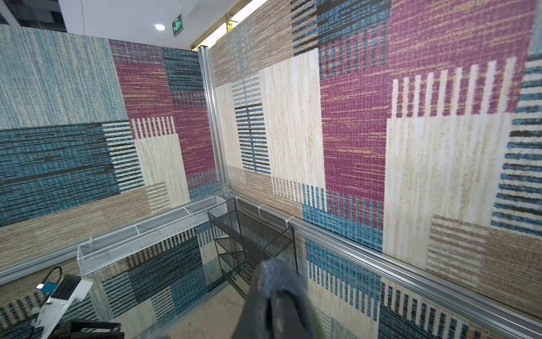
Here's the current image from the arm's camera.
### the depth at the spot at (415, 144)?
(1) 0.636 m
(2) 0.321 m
(2)

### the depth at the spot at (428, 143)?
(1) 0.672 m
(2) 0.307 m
(2)

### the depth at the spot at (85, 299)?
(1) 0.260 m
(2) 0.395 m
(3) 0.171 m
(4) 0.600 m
(4)

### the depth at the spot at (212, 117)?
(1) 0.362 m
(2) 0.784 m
(2)

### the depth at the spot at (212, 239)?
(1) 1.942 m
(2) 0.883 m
(2)

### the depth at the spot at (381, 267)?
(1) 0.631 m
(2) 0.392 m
(2)

